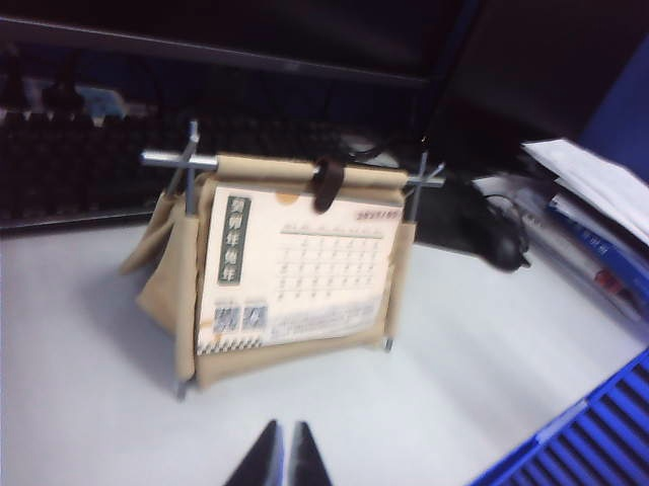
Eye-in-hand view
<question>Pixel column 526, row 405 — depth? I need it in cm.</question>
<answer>43.7 cm from the camera.</answer>
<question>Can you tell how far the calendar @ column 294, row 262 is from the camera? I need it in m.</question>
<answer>Estimated at 0.334 m.</answer>
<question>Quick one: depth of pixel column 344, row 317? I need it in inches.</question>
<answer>It's roughly 14.8 in from the lens.</answer>
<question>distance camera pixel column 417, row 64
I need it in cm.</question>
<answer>The depth is 71.4 cm.</answer>
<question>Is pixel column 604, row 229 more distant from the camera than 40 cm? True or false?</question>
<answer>true</answer>
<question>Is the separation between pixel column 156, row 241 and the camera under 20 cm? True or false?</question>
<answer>false</answer>
